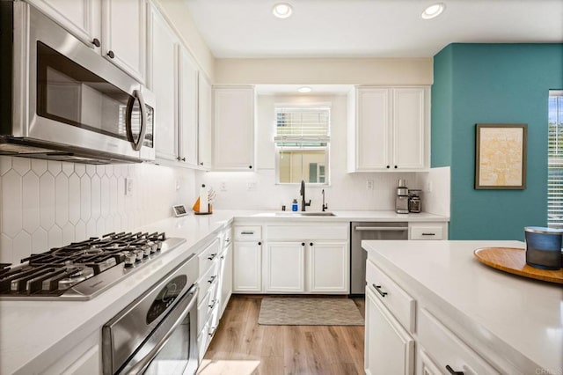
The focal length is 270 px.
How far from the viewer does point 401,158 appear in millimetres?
3156

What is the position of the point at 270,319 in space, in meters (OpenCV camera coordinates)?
(-0.10, 1.19, 2.47)

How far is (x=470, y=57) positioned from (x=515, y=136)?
0.93 metres

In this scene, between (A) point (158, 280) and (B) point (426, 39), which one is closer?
(A) point (158, 280)

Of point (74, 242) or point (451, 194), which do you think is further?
point (451, 194)

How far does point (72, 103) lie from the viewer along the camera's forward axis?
2.92ft

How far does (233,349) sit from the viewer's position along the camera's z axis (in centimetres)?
204

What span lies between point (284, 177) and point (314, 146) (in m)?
0.55

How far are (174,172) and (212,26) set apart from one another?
1415mm

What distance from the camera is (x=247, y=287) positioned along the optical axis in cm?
290

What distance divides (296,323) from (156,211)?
1552 mm

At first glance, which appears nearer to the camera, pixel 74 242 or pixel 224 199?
pixel 74 242

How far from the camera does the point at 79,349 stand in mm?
658

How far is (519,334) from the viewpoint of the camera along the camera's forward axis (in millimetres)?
595

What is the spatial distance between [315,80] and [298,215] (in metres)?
1.54

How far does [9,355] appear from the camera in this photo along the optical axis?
521mm

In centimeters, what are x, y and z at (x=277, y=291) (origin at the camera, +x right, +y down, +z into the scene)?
(-4, 111, 290)

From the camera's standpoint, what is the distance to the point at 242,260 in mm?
2896

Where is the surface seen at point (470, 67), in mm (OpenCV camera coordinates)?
(1934, -1231, 2803)

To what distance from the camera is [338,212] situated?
3297 mm

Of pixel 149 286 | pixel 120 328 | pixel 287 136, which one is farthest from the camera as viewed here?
pixel 287 136

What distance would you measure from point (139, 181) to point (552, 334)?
2.25 metres

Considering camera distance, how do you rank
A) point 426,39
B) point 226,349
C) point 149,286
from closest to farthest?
point 149,286
point 226,349
point 426,39
